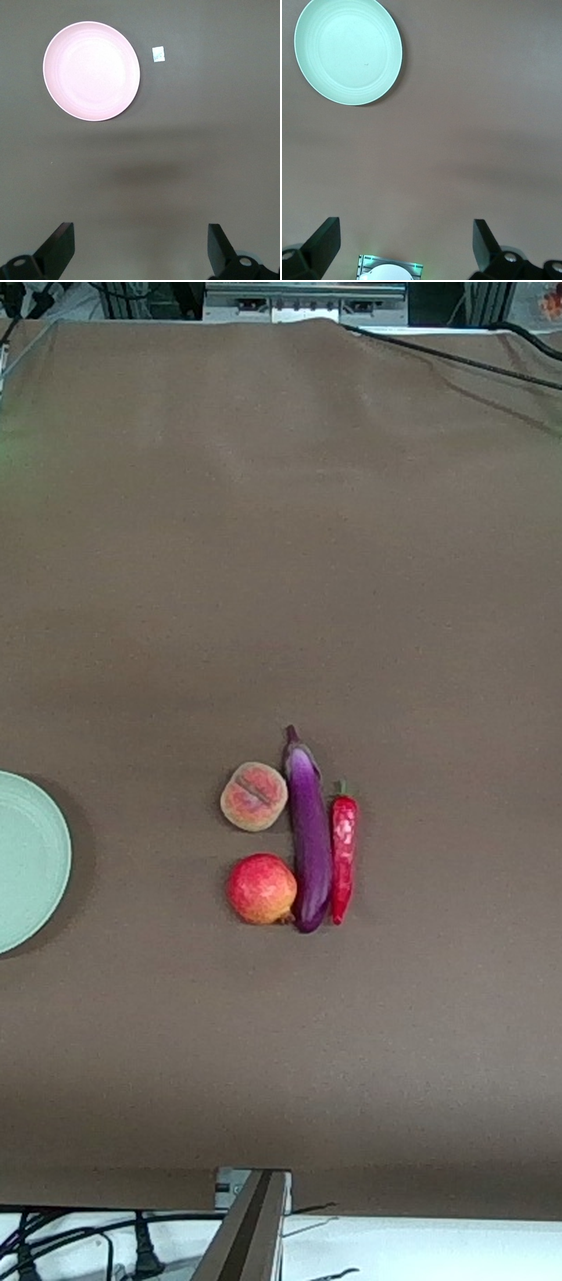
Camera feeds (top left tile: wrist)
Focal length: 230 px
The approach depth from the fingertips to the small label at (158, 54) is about 343 mm.
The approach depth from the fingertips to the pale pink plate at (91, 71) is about 338 mm.
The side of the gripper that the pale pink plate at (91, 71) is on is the left.
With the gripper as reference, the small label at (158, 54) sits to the right.
